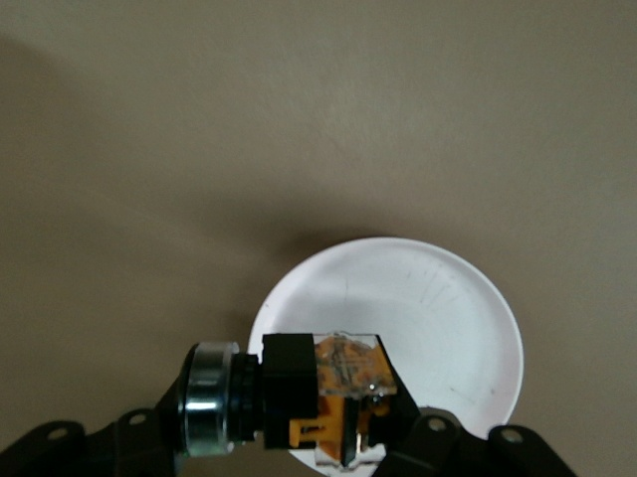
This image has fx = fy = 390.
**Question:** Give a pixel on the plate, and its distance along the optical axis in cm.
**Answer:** (438, 317), 26.7 centimeters

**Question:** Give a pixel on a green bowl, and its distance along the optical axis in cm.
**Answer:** I can't see the green bowl here.

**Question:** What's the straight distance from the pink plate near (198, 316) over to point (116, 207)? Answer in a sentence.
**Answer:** I can't see the pink plate here.

